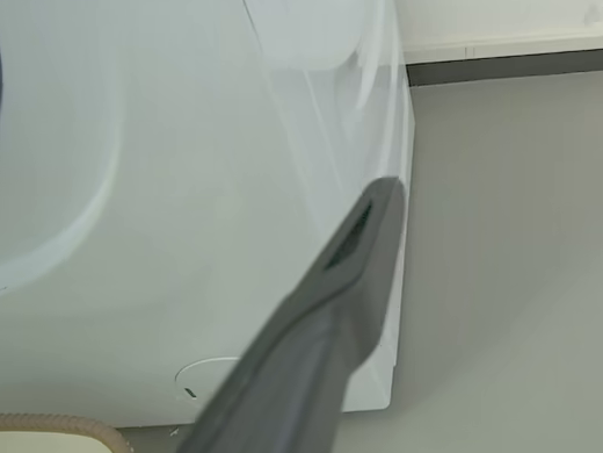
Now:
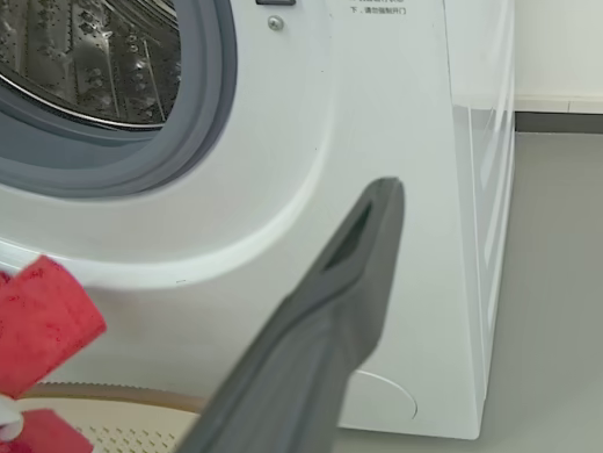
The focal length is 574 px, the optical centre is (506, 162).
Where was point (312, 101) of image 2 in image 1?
[92, 52]
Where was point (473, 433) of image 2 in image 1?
[383, 402]
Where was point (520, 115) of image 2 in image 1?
[412, 68]
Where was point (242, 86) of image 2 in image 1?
[5, 44]
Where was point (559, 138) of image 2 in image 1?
[459, 88]
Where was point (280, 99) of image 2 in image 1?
[54, 55]
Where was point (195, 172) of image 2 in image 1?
out of view
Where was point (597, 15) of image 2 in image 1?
out of view
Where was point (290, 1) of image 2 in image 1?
out of view
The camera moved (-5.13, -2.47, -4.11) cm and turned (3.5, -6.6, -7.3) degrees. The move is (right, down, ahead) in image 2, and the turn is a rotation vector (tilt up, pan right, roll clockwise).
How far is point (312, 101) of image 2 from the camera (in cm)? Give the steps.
Match in image 1: (92, 52)
Lens distortion: too large to triangulate
Depth ≈ 36.5 cm
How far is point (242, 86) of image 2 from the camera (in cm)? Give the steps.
Match in image 1: (5, 44)
Lens distortion: too large to triangulate
Depth ≈ 36.7 cm
